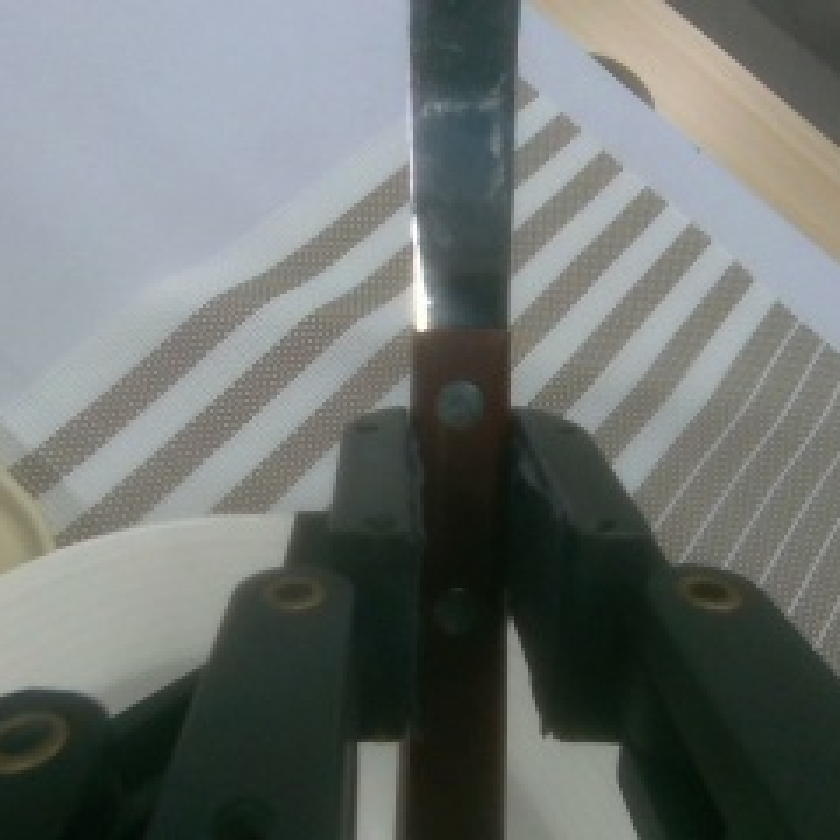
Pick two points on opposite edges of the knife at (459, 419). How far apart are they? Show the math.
Real size ≈ 1.2 cm
Edges: (412, 419), (510, 420)
Apparent size = √((510 - 412)² + (420 - 419)²) = 98 px
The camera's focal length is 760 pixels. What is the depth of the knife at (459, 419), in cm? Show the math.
Depth = focal length × real size / apparent size = 760 × 1.2 / 98 = 9.3 cm
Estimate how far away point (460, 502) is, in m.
0.09
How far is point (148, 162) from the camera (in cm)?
25.2
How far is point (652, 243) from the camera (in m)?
0.29
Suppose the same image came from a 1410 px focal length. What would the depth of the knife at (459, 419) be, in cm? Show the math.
Depth = focal length × real size / apparent size = 1410 × 1.2 / 98 = 17.3 cm
